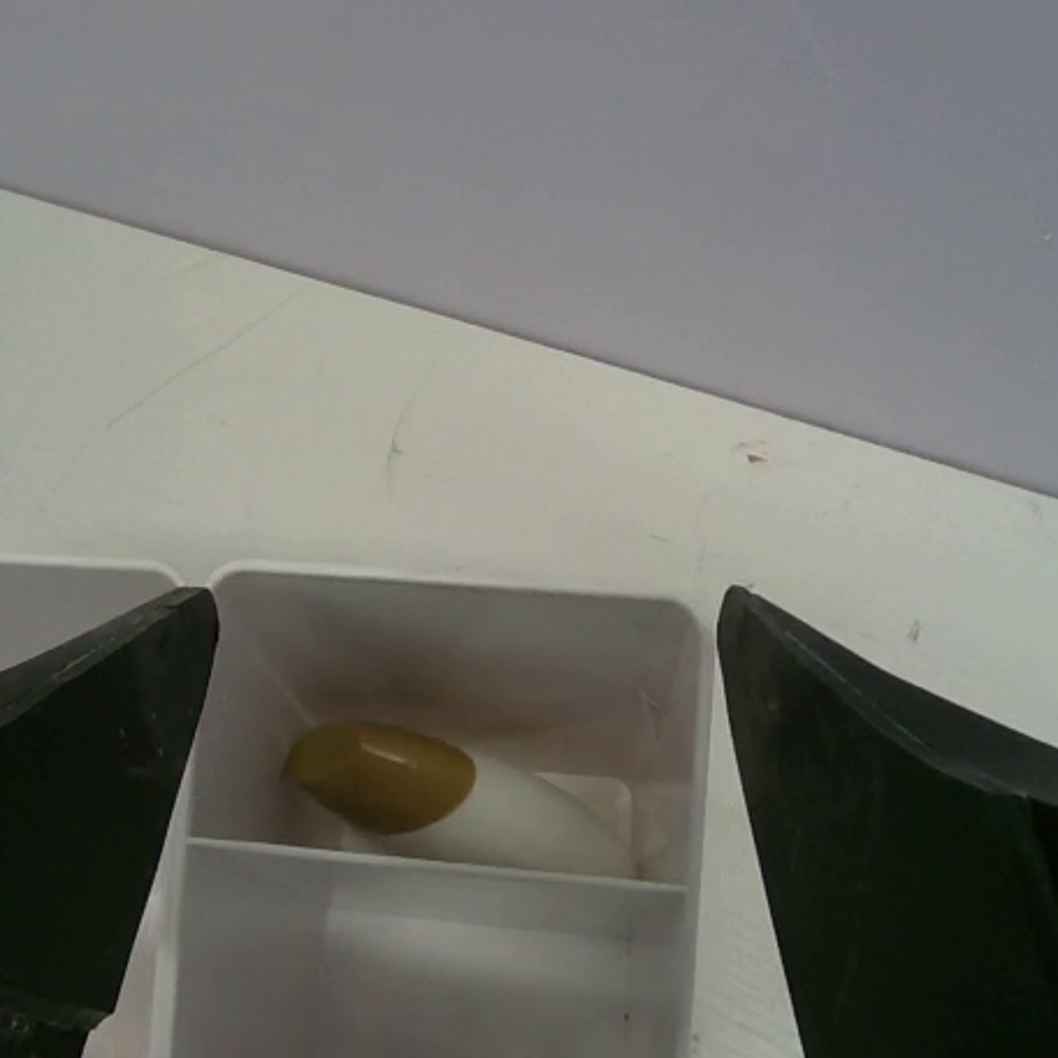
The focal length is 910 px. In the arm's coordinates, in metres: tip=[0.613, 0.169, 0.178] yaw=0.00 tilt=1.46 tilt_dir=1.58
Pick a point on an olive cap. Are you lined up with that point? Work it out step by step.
Olive cap: pixel (421, 780)
Going straight down, the gripper lands at: (502, 759)
Gap right in the picture: about -0.017 m
Gap up in the picture: about -0.008 m
Picture right, in the arm's axes = (cos(yaw), sin(yaw)) = (cos(0.00), sin(0.00)) = (1.000, 0.000)
Picture up, in the arm's axes = (-sin(yaw), cos(yaw)) = (0.000, 1.000)
Move = gap right * picture right + gap up * picture up = -0.017 * (1.000, 0.000) + (-0.008) * (0.000, 1.000) = (-0.017, -0.008) m
Goal = tip + move = (0.613, 0.169) + (-0.017, -0.008) = (0.596, 0.161) m
Length of the move = sqrt((-0.017)^2 + (-0.008)^2) = 0.019 m
Lined up (within 0.02 m)? 0.019 < 0.02, so yes
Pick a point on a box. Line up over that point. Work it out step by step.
Box: pixel (455, 595)
Going straight down, the gripper lands at: (502, 759)
Gap right in the picture: about -0.004 m
Gap up in the picture: about 0.012 m
Picture right, in the arm's axes = (cos(yaw), sin(yaw)) = (cos(0.00), sin(0.00)) = (1.000, 0.000)
Picture up, in the arm's axes = (-sin(yaw), cos(yaw)) = (0.000, 1.000)
Move = gap right * picture right + gap up * picture up = -0.004 * (1.000, 0.000) + 0.012 * (0.000, 1.000) = (-0.004, 0.012) m
Goal = tip + move = (0.613, 0.169) + (-0.004, 0.012) = (0.609, 0.181) m
Length of the move = sqrt((-0.004)^2 + 0.012^2) = 0.013 m
Already lined up (within 0.02 m)? 0.013 < 0.02, so yes
